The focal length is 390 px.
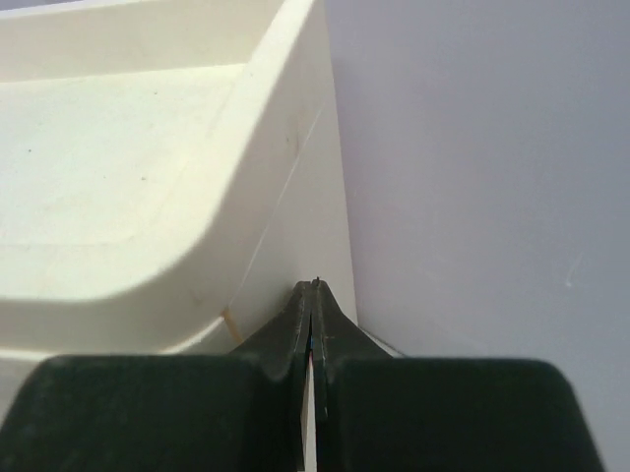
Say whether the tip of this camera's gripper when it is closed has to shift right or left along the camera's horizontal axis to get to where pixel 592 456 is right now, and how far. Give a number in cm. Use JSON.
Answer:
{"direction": "right", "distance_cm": 2.2}

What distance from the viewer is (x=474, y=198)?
0.738 feet

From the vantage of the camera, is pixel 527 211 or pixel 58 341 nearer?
pixel 58 341

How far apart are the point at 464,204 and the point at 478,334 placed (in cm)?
10.8

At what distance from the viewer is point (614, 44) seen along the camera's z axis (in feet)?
0.475

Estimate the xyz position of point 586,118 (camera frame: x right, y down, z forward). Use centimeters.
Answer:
(11.8, -5.3, 16.6)

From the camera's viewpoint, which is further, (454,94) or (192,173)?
(454,94)

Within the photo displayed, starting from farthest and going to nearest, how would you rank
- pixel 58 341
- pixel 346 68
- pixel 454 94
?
pixel 346 68, pixel 454 94, pixel 58 341

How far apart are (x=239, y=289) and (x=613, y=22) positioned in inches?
6.48

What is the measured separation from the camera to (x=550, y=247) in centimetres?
21.0

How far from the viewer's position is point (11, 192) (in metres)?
0.177

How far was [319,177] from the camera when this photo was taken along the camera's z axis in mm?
182

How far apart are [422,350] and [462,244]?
0.128 metres

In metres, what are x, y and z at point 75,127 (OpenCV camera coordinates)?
(-0.128, -0.060, 0.204)

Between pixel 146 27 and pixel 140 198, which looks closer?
pixel 140 198

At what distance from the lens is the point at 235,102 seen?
11.8 centimetres

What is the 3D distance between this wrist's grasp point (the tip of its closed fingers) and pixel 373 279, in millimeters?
198

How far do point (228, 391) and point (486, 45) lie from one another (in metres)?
0.194

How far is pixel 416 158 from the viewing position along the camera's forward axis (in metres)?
0.239

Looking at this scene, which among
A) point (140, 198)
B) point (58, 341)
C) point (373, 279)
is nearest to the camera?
point (58, 341)

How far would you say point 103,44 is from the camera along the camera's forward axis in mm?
225

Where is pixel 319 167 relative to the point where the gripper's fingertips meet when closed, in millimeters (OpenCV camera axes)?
(3, -53, 32)

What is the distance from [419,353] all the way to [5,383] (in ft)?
1.024

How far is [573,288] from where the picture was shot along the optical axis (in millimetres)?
213

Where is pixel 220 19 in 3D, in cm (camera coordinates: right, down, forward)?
(-5.0, -11.6, 20.1)

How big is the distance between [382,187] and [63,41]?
0.720ft

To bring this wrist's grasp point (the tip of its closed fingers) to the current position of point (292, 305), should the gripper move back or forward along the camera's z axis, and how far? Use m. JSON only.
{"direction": "back", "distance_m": 0.036}
